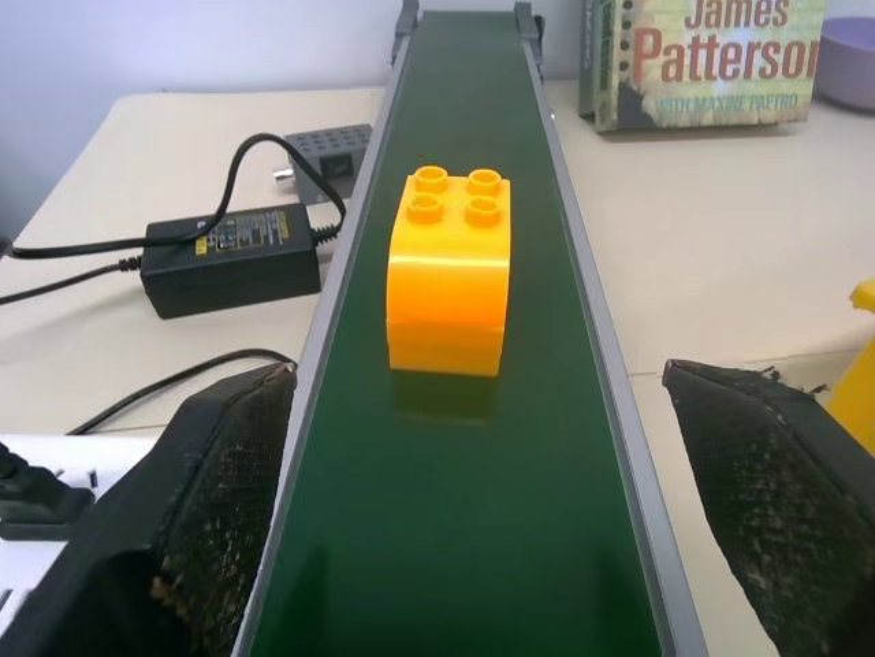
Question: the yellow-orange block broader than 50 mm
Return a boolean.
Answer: false

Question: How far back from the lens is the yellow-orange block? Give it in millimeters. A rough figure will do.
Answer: 129

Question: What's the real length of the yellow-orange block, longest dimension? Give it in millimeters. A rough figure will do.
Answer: 55

